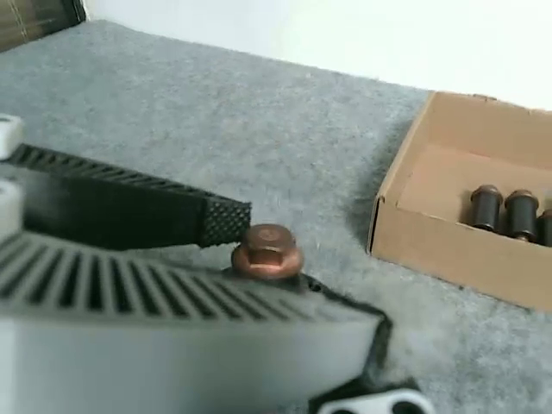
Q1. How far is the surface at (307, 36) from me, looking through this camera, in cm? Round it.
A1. 48 centimetres

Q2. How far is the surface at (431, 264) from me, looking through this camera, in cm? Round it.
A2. 24 centimetres

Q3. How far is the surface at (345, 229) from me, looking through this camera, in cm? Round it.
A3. 28 centimetres

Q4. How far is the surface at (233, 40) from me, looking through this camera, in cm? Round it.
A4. 54 centimetres

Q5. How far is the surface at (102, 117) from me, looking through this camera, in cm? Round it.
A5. 41 centimetres

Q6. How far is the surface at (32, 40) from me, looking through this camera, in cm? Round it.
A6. 62 centimetres

